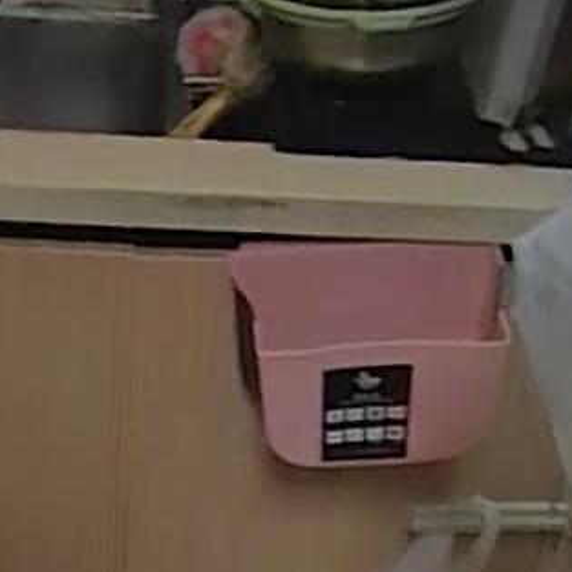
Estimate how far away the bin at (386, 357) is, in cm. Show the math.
Opposite edges: (236, 341), (510, 341)
Physical span ≈ 25.1 cm
Span in the image = 510 - 236 = 274 px
Focal length ≈ 1130 px
Distance from the camera = focal length · physical span / span in the image = 1130 · 25.1 / 274 = 103.5 cm
